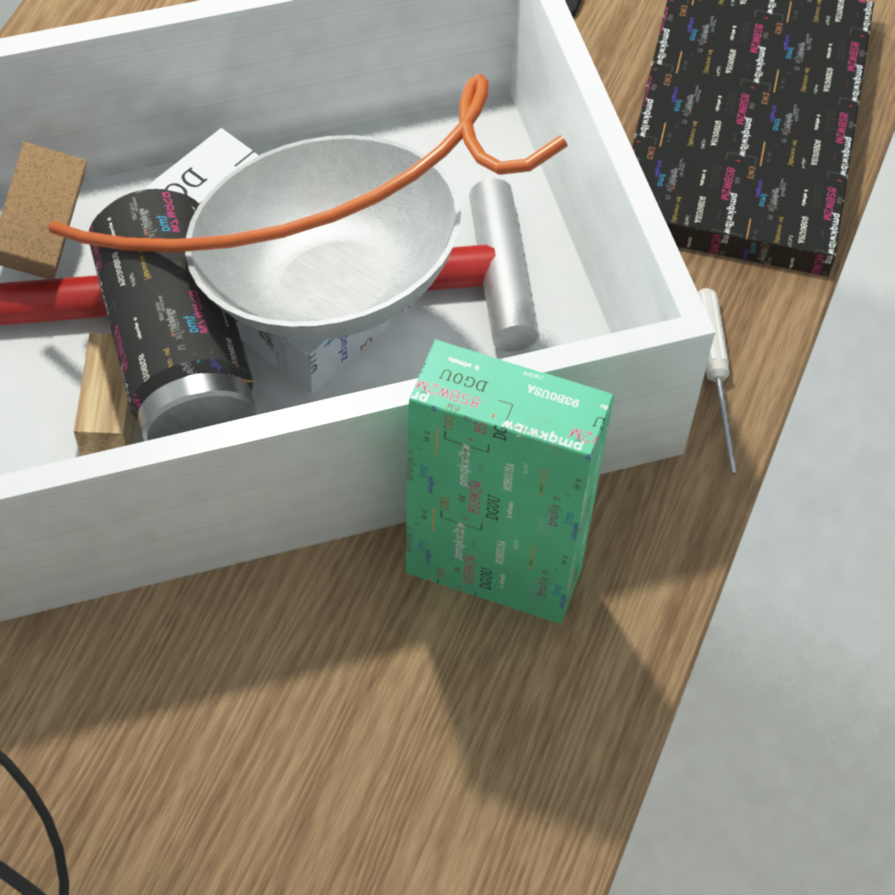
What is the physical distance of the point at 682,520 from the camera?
40.25 inches

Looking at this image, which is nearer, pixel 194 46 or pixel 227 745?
pixel 227 745

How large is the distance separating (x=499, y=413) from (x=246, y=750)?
23.4 centimetres

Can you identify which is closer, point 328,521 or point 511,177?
point 328,521

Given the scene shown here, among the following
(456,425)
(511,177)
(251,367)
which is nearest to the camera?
(456,425)

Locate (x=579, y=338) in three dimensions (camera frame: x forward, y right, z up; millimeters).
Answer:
(1082, 78, 64)

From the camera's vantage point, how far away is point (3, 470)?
3.360 ft

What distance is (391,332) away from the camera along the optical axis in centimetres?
108.1

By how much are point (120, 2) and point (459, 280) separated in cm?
33.1

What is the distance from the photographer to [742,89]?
3.823 ft

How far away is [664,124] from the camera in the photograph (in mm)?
1148

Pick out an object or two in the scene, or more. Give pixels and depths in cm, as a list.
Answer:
- block [102,401]: 101.3 cm

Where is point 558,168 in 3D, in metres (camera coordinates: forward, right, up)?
(1.114, 0.067, 0.170)

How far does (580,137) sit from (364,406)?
0.790 feet

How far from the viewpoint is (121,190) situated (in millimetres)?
1132

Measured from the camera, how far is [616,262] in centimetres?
104.0

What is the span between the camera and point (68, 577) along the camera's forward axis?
37.82 inches

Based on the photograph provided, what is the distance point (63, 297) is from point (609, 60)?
39.7 centimetres
